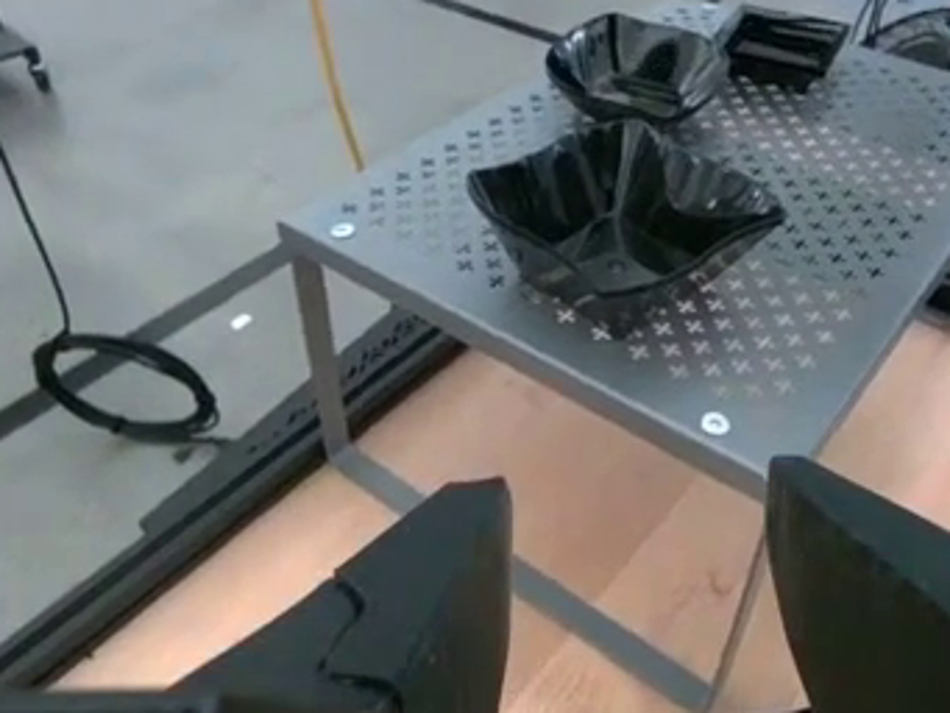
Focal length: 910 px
Prompt: To hide the part of the glossy black wavy-edged dish at (x=622, y=213), which half of the photo should you cover, the left or right? Answer in JSON.
Response: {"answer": "right"}

Prompt: After a vertical flip of this frame, where would the smaller black bowl-shaped dish at (x=642, y=71) appear: right or left? Answer in JSON.
Response: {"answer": "right"}

